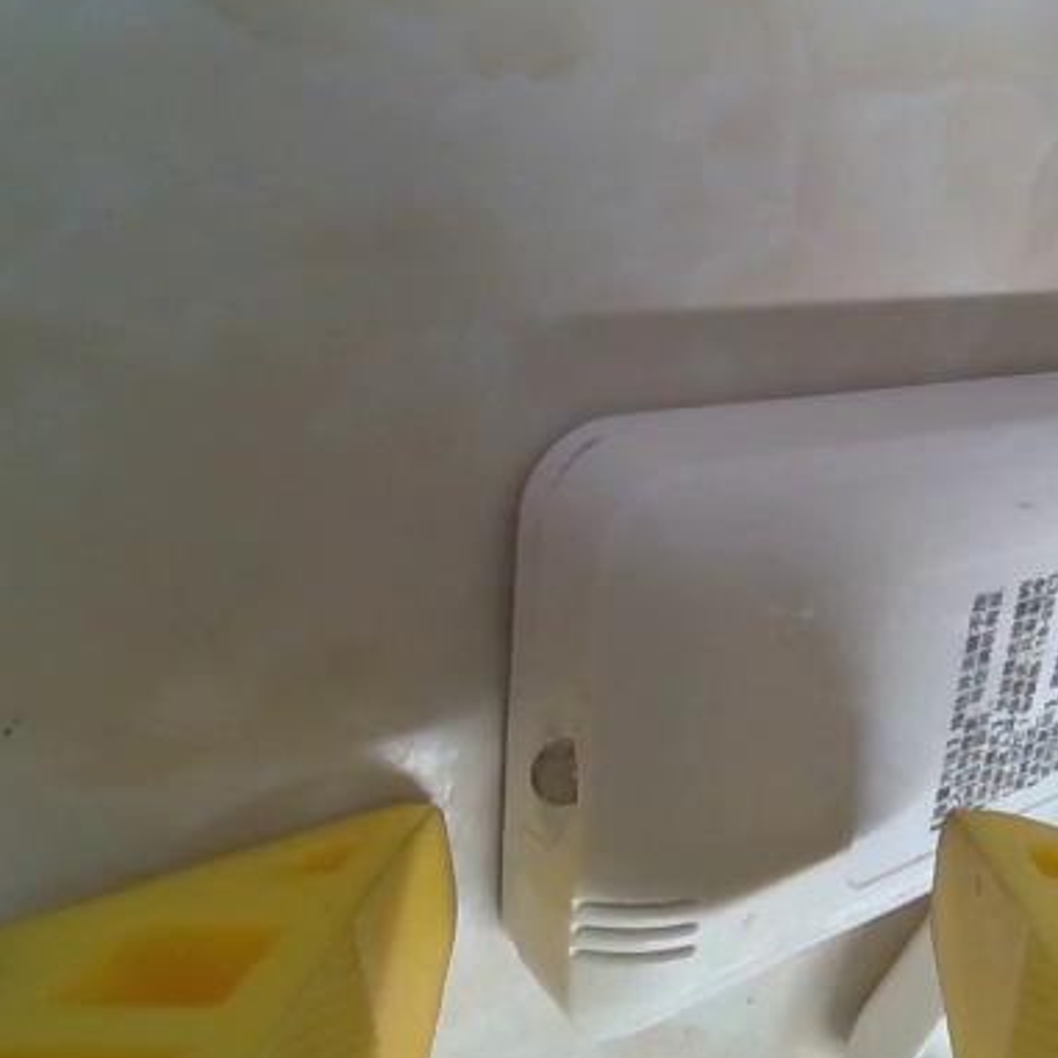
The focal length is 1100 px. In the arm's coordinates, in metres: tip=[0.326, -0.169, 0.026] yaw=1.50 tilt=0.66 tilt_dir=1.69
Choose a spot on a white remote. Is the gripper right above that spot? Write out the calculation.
White remote: at (870, 676)
Where the gripper would land: (693, 860)
Offset right in the image ≈ 0.014 m
Offset up in the image ≈ 0.017 m
Image right, in the arm's axes = (cos(yaw), sin(yaw)) = (cos(1.50), sin(1.50)) = (0.071, 0.997)
Image up, in the arm's axes = (-sin(yaw), cos(yaw)) = (-0.997, 0.071)
Move = offset right × image right + offset up × image up = 0.014 × (0.071, 0.997) + 0.017 × (-0.997, 0.071) = (-0.016, 0.015) m
Goal = tip + move = (0.326, -0.169) + (-0.016, 0.015) = (0.310, -0.154) m
Distance to move = √((-0.016)² + 0.015²) = 0.022 m
Lined up (within 0.02 m)? 0.022 ≥ 0.02, so no
